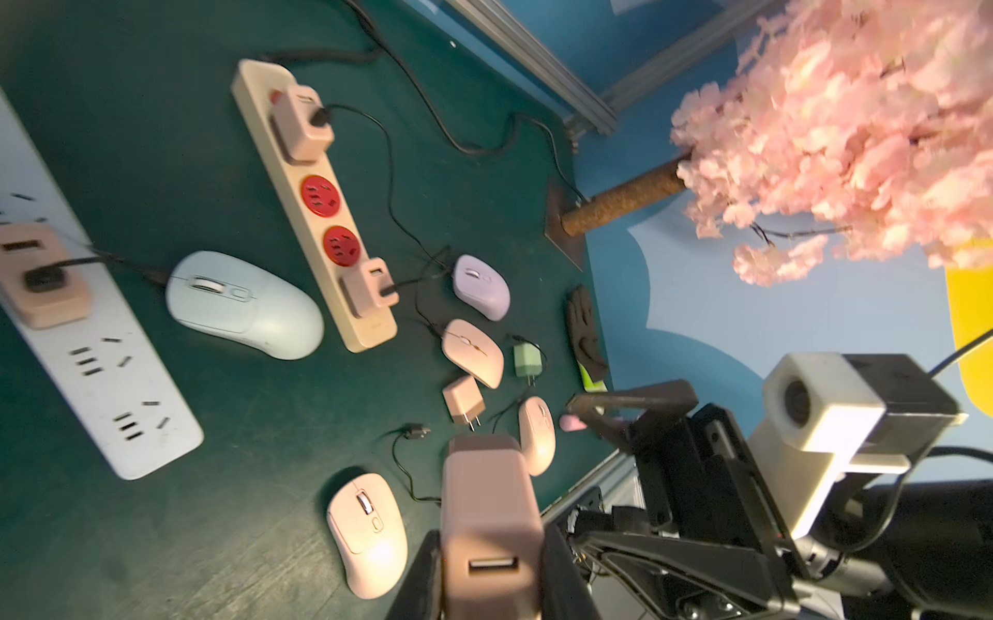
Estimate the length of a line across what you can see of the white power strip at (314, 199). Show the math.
True size ~ 5.1 cm
Edges: (286, 212), (340, 189)
Size in the image = sqrt((340 - 286)**2 + (212 - 189)**2) = 59 px
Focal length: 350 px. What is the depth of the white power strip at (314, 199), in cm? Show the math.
Distance = focal length * true size / size in the image = 350 * 5.1 / 59 = 30.3 cm
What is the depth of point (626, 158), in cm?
75.1
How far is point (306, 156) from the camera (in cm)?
29.3
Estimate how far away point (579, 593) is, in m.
0.062
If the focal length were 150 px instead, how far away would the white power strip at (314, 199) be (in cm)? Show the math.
Distance = focal length * true size / size in the image = 150 * 5.1 / 59 = 13.0 cm
